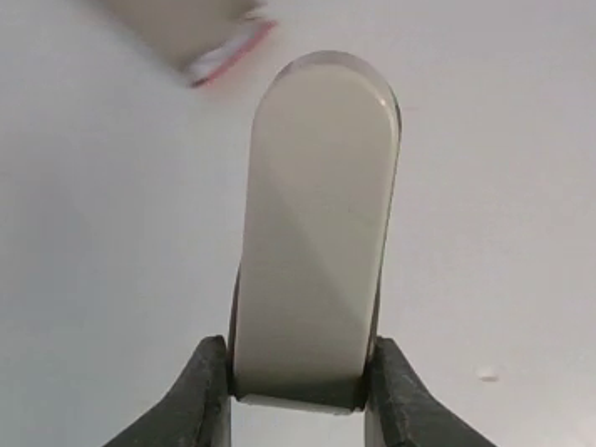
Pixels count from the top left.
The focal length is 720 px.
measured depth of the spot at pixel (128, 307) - 25 cm.
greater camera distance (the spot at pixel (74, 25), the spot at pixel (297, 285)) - The spot at pixel (74, 25).
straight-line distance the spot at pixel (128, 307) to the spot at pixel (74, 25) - 11 cm.
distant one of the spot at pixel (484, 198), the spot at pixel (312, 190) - The spot at pixel (484, 198).
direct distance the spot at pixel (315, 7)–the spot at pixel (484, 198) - 10 cm.
